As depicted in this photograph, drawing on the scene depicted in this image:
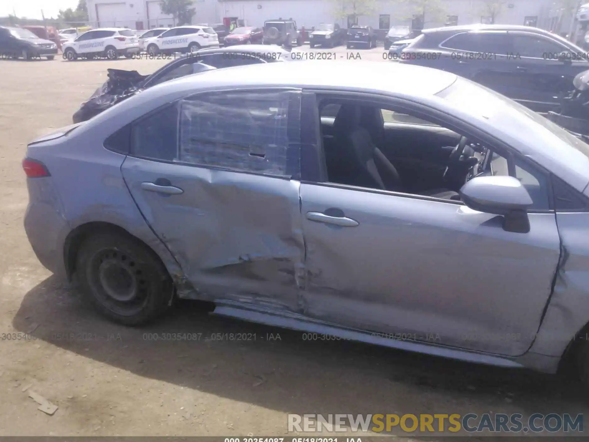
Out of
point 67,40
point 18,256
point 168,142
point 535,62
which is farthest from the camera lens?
point 67,40

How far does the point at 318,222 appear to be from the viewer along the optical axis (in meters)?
2.75

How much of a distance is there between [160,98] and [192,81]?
22cm

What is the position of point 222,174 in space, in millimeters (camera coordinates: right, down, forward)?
(-410, -263, 2969)

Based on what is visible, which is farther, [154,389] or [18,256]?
[18,256]

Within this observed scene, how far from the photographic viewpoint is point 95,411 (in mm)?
2774

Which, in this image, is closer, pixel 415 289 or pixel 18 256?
pixel 415 289

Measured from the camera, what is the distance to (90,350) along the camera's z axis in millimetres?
3257

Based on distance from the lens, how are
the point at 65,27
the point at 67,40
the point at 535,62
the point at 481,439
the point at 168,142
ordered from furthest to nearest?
the point at 65,27 → the point at 67,40 → the point at 535,62 → the point at 168,142 → the point at 481,439

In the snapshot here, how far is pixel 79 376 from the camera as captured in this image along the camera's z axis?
120 inches

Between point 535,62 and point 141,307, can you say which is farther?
point 535,62

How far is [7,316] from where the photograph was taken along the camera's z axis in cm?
362

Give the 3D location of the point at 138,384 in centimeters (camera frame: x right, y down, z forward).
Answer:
(-89, 93, 296)

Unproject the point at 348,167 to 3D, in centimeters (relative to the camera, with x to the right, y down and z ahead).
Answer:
(31, -31, 300)

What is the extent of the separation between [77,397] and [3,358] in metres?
0.69

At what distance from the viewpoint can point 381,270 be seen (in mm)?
2709

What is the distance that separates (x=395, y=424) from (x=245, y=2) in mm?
54261

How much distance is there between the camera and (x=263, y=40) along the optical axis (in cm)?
3393

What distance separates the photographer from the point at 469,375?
3038 mm

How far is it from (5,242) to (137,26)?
184ft

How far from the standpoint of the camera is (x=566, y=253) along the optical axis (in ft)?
7.89

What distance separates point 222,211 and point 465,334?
1.47 meters

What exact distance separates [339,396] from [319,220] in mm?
977
